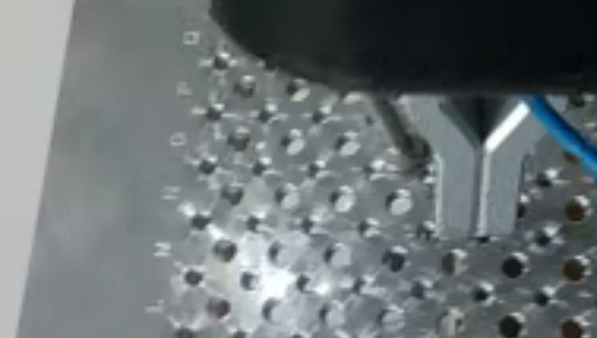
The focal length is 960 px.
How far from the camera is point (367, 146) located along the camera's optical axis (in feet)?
1.099

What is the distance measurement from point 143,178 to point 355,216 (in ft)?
0.264

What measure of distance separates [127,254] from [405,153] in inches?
4.15

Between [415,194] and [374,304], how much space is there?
0.131 feet

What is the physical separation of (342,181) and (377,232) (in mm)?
22

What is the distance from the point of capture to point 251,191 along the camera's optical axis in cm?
34.4

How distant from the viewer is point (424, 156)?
1.079ft

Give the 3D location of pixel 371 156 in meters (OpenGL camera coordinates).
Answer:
(0.025, 0.004, -0.334)

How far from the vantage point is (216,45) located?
36.0cm

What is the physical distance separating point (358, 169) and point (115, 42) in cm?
10.9

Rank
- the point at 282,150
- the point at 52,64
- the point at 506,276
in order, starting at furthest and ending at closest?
the point at 52,64 → the point at 282,150 → the point at 506,276

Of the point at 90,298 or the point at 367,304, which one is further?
the point at 90,298

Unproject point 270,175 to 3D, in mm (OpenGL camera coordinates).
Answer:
(-10, -2, -343)

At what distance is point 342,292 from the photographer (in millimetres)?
326

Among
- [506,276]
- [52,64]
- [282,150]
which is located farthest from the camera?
[52,64]

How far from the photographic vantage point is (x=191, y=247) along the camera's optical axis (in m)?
0.345

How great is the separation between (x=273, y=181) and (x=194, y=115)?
0.041 metres

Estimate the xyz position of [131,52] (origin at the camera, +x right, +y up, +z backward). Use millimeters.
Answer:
(-62, 44, -370)

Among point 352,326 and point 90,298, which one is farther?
point 90,298

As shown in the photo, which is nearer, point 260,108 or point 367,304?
point 367,304

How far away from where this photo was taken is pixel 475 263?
316mm

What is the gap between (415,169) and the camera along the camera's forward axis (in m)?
0.329

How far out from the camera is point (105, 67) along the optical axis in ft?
1.217
